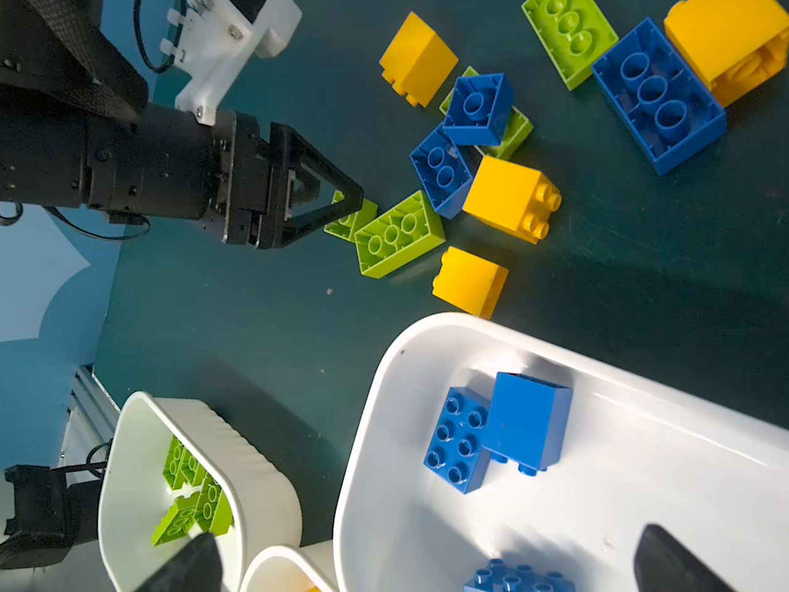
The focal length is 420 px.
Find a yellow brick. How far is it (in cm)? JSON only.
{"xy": [418, 60], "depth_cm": 29.1}
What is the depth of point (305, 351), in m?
0.367
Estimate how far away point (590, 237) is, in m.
0.233
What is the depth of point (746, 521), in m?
0.180
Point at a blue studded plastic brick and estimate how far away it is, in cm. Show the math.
Pixel: (675, 120)
Edges: (622, 39), (697, 151)
Size in pixels = sqrt((697 - 622)**2 + (151 - 39)**2) = 135 px
Physical size ~ 6.8 cm
Depth = focal length * physical size / size in pixels = 420 * 6.8 / 135 = 21.2 cm
